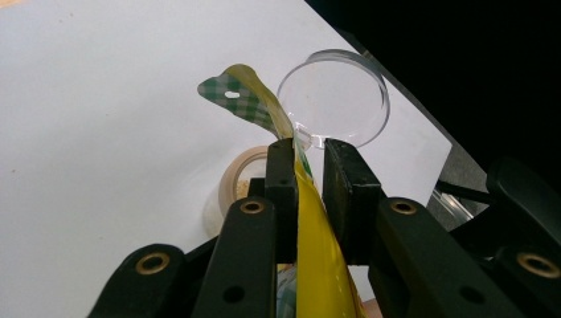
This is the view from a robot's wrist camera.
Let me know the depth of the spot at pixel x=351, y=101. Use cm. approx. 20.3 cm
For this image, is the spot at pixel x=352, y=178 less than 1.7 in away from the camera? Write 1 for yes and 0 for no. 0
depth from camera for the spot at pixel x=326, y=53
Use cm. approx. 18.3 cm
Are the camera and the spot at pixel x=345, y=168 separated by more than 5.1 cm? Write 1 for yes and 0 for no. 1
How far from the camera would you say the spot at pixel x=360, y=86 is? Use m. approx. 0.191 m
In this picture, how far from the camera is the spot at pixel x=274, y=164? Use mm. approx. 95 mm
